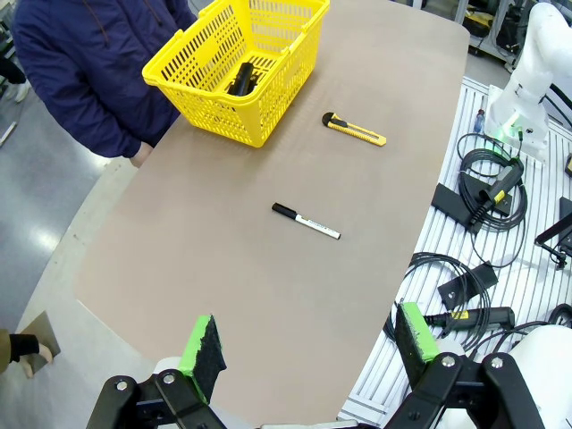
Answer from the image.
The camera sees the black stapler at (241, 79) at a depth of sixty-eight centimetres.
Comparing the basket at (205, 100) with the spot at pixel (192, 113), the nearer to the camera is the basket at (205, 100).
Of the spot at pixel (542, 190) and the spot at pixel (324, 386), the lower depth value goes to the spot at pixel (324, 386).
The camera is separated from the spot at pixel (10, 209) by one hundred eighty-one centimetres.
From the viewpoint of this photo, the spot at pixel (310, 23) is fifty-four centimetres away.
